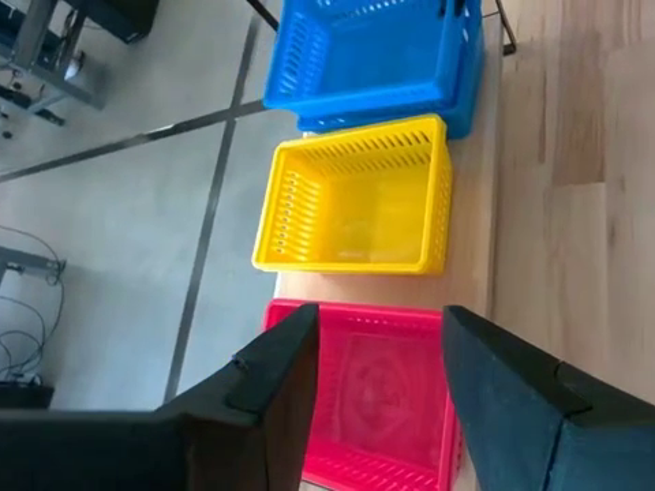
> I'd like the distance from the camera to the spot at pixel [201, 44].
It's 245 centimeters away.
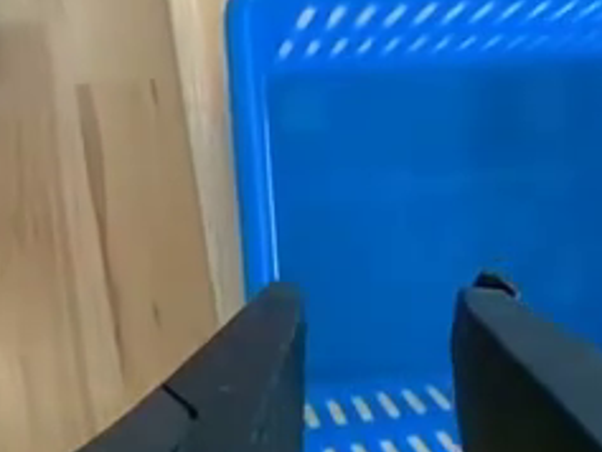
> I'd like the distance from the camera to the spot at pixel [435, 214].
It's 24 centimeters away.
